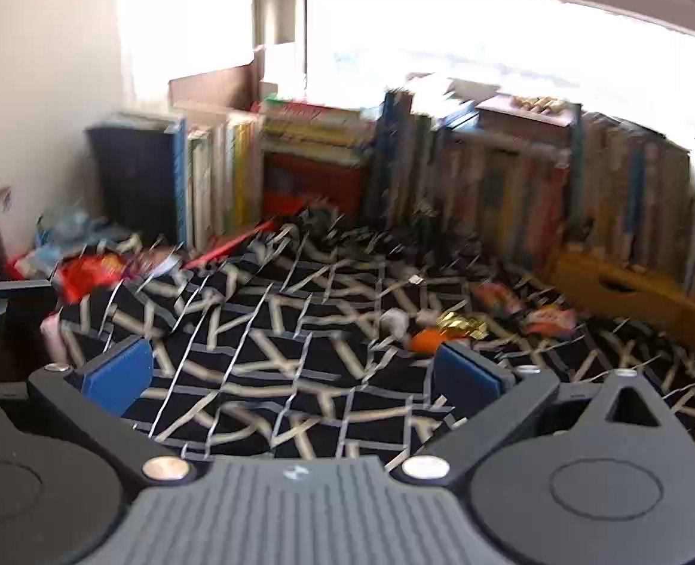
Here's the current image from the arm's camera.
The spot at (522, 540) vs the whitish scrap @ (394, 322): is the first one nearer the camera?
Answer:
Yep
The spot at (156, 262) vs the spot at (385, 122): is the first one nearer the camera?
Answer:
Yep
The spot at (126, 194) vs the spot at (324, 42): is the first one nearer the camera?
Answer:
Yep
In this picture, how far from the camera is the gold crinkled wrapper @ (464, 324) (inches)? Tell me briefly.
Answer:
Maybe 24.4 in.
I'd like the distance from the camera to the black-and-cream patterned cover @ (278, 330). I need it in inches. Tell me briefly.
Answer:
Roughly 24.2 in.
